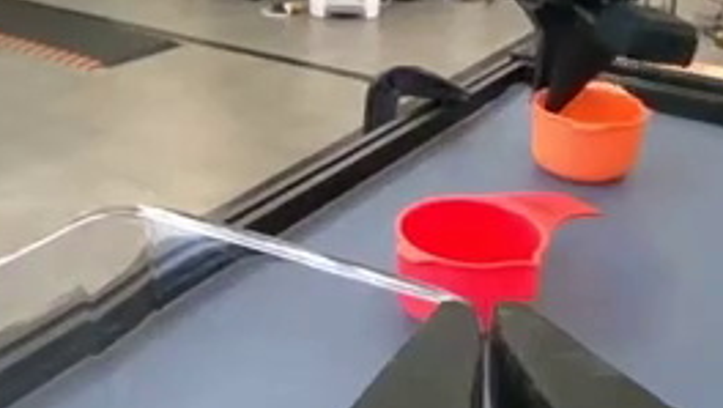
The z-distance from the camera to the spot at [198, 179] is 258 centimeters.
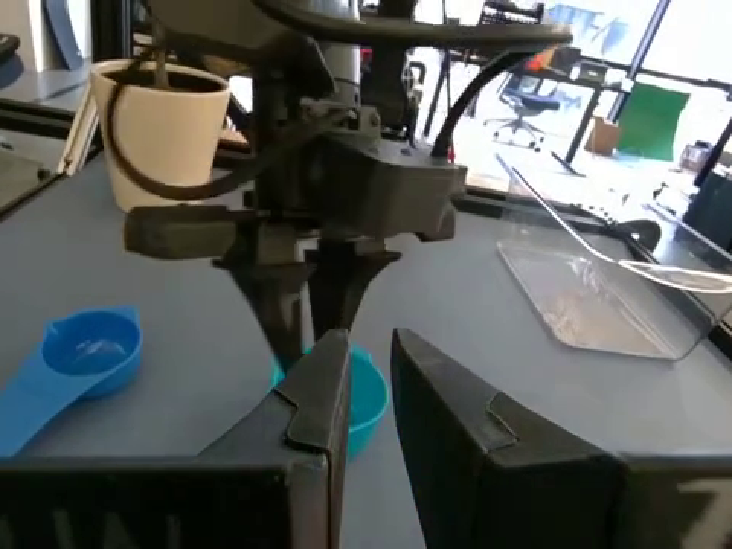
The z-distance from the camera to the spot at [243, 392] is 34 centimeters.
